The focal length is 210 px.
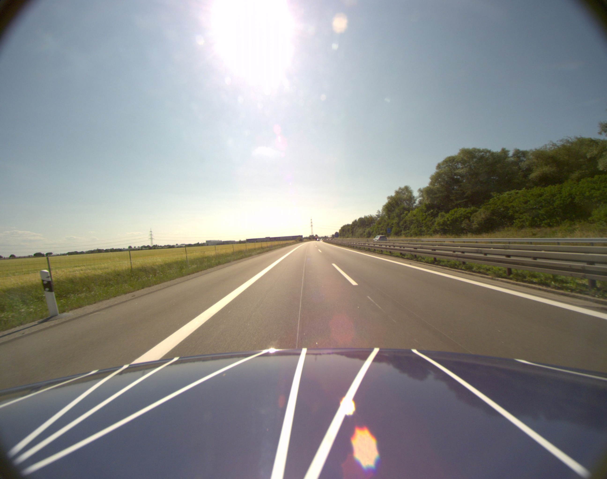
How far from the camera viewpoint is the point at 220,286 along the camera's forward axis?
8032mm

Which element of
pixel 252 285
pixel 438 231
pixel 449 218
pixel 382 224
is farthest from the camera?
pixel 382 224

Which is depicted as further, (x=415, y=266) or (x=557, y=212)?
(x=557, y=212)

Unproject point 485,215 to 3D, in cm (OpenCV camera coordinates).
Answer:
(2603, -386, 3075)

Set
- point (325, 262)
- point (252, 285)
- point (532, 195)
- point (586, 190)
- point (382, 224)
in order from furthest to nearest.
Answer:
point (382, 224), point (532, 195), point (586, 190), point (325, 262), point (252, 285)

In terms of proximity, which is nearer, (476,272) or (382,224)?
(476,272)

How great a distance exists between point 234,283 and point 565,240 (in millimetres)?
24092

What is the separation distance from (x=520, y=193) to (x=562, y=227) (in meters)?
9.06

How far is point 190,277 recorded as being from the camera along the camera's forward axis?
35.2ft

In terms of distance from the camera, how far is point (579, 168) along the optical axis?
37.0m

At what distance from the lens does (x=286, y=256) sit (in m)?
20.4

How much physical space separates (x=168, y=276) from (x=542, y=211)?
36047 mm

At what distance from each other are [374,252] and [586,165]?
150ft

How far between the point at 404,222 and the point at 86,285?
60.0 metres

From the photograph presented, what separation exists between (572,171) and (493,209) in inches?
907

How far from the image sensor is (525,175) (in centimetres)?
4379

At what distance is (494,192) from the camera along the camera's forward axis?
3477cm

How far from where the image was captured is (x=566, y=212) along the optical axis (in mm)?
22037

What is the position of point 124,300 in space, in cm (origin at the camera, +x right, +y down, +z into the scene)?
(-569, 184, 672)

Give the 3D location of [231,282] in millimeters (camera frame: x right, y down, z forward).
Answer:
(-2965, 1632, 8564)

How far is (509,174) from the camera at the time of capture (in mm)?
44250

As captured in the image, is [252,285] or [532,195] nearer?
[252,285]

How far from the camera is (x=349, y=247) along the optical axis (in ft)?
109
